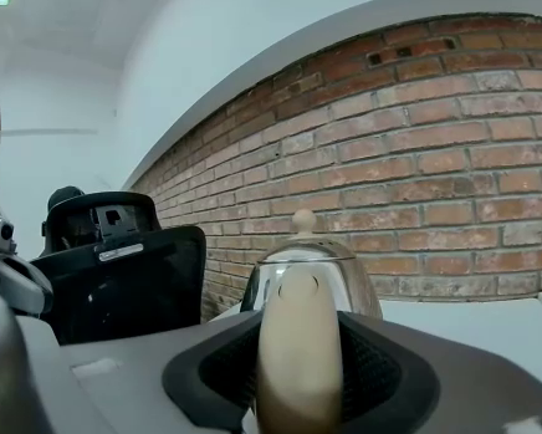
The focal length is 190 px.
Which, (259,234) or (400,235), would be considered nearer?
(400,235)

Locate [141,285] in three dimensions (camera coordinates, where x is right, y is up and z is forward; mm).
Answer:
(-321, -162, 415)

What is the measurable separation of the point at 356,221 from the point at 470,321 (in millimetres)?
355

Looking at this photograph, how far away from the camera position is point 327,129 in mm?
471

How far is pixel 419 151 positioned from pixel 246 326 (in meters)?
0.469

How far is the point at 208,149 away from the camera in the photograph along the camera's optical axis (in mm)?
837

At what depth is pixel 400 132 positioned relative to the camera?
35.2 centimetres

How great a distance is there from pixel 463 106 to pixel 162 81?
1.274m

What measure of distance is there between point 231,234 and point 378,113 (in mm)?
670

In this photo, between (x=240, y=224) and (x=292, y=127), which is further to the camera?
(x=240, y=224)

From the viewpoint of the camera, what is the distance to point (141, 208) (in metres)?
0.491

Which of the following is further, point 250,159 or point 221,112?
point 221,112

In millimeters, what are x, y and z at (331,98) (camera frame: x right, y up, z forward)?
(155, 328, 451)

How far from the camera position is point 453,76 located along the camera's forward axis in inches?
9.62

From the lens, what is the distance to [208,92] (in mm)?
569

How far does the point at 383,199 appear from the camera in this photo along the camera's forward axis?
1.312ft

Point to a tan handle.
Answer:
[301,387]

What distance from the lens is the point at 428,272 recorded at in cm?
34.2
